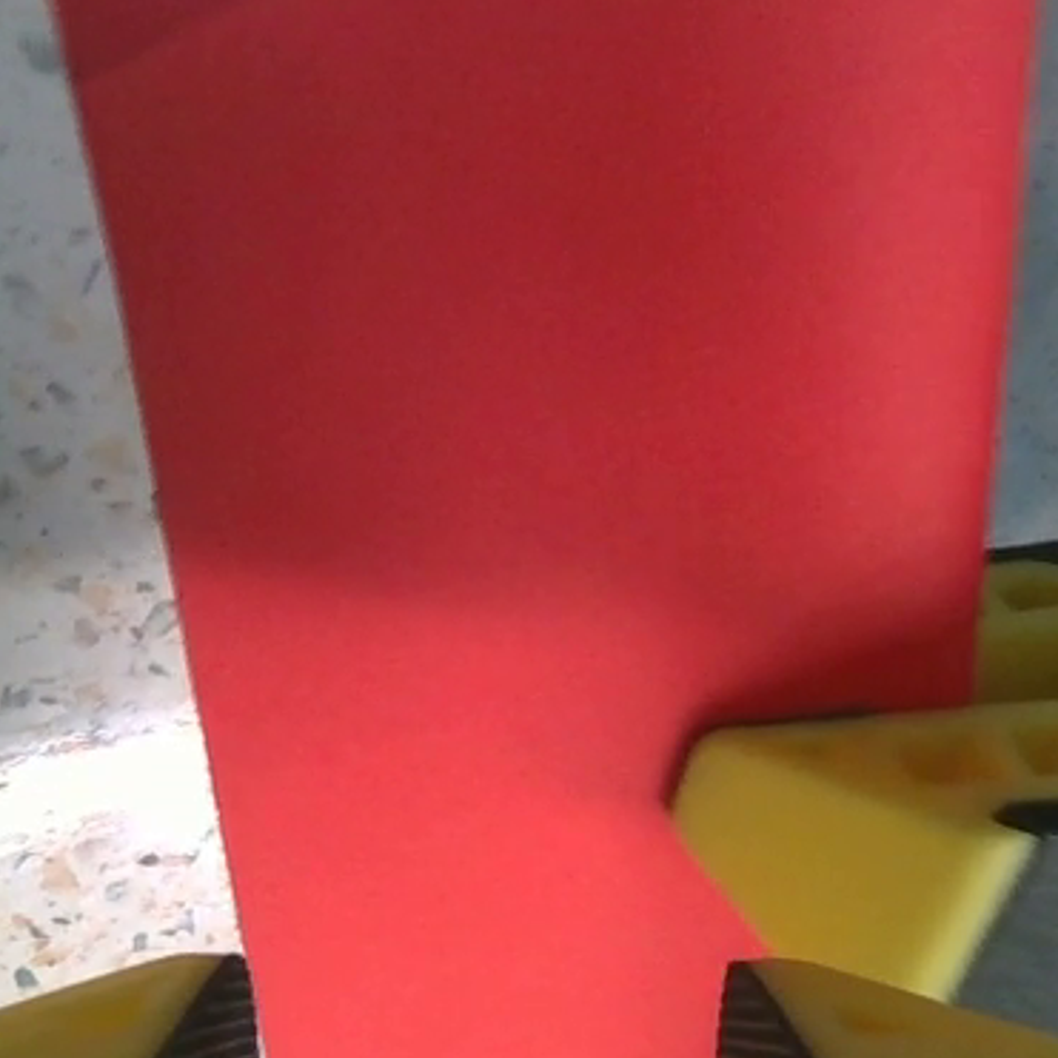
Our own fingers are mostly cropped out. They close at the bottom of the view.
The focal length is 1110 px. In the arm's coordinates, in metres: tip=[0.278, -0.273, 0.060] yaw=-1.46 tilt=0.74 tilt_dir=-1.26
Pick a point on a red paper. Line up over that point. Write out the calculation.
Red paper: at (563, 255)
Where the gripper would land: (210, 800)
Error right in the picture ≈ 0.032 m
Error up in the picture ≈ 0.059 m
Picture right, in the arm's axes = (cos(yaw), sin(yaw)) = (cos(-1.46), sin(-1.46)) = (0.111, -0.994)
Picture up, in the arm's axes = (-sin(yaw), cos(yaw)) = (0.994, 0.111)
Move = error right × picture right + error up × picture up = 0.032 × (0.111, -0.994) + 0.059 × (0.994, 0.111) = (0.062, -0.025) m
New position = tip + move = (0.278, -0.273) + (0.062, -0.025) = (0.340, -0.298) m
Length of the move = √(0.062² + (-0.025)²) = 0.067 m
Already lined up (within 0.02 m)? 0.067 ≥ 0.02, so no
